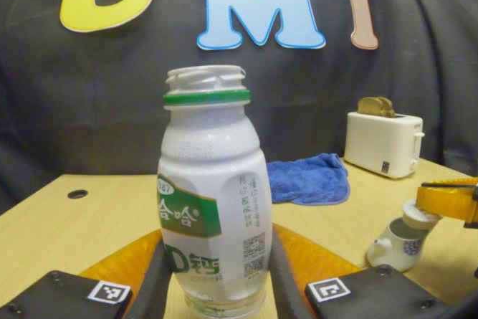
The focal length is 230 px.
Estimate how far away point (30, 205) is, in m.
0.394
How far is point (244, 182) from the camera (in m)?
0.093
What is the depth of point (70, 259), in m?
0.247
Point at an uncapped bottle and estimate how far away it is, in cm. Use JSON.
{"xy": [213, 195], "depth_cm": 8.8}
